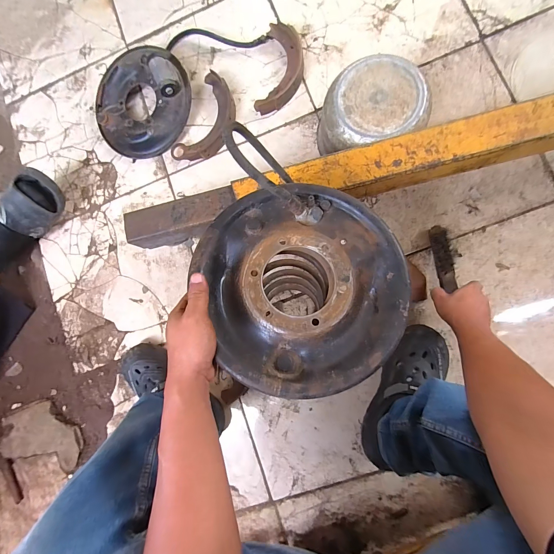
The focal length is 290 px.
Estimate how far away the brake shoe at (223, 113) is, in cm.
72.0
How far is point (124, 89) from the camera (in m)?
0.688
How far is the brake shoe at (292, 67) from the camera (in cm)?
70.1
